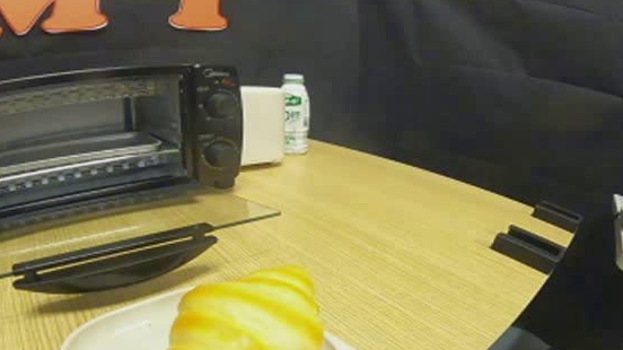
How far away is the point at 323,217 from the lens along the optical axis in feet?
1.398

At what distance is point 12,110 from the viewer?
32.7 cm

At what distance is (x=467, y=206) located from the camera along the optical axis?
0.539 metres

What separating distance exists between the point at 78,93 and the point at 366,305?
0.390 m

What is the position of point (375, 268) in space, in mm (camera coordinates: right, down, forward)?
(58, 91, 314)

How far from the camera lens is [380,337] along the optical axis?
0.218 meters

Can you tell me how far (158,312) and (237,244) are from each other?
13.3 cm

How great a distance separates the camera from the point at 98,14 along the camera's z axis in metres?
0.758

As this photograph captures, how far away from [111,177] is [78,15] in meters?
0.685

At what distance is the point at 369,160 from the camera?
791 mm

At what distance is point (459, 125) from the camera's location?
0.916m

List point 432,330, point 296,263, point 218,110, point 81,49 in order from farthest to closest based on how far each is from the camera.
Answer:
1. point 81,49
2. point 218,110
3. point 296,263
4. point 432,330

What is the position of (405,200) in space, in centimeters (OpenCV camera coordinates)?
(13.8, 3.7, 52.6)

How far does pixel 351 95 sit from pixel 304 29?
0.297 metres

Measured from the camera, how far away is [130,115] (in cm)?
55.5

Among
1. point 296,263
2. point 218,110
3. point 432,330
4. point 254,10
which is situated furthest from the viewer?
point 254,10

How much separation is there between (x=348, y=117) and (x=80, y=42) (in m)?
0.851

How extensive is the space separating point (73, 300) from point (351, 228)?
0.946 ft

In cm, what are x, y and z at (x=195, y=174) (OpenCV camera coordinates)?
(-13.9, -0.3, 43.3)

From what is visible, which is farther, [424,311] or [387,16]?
[387,16]

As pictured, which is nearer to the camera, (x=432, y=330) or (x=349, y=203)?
(x=432, y=330)

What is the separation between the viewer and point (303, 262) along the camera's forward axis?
0.314 meters

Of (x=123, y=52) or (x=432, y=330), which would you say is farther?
(x=123, y=52)
